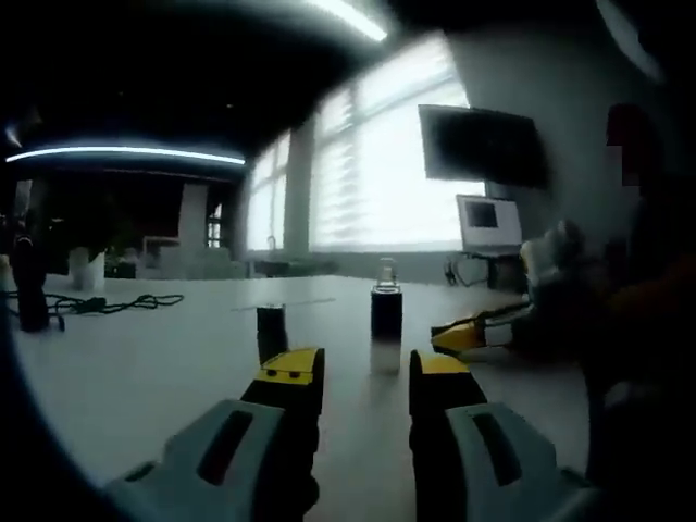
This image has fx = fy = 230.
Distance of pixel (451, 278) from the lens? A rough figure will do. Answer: About 88 cm
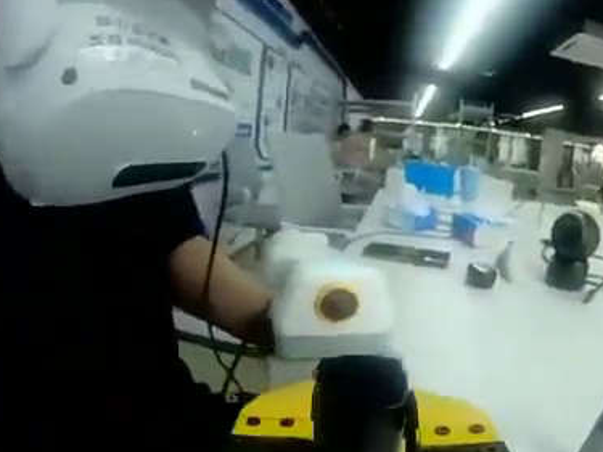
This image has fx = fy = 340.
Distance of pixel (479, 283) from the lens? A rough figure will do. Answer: About 48 cm
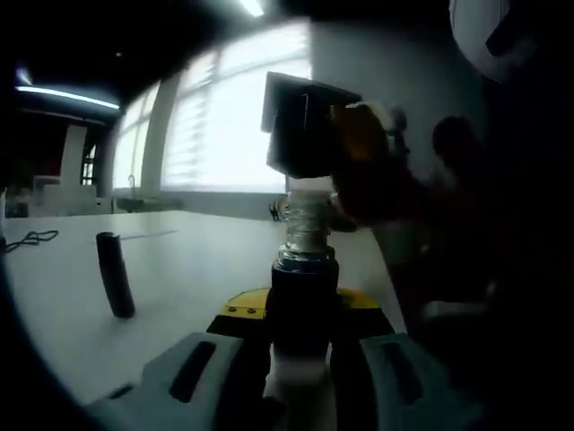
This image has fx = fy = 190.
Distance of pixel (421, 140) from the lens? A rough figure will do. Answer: About 94 cm
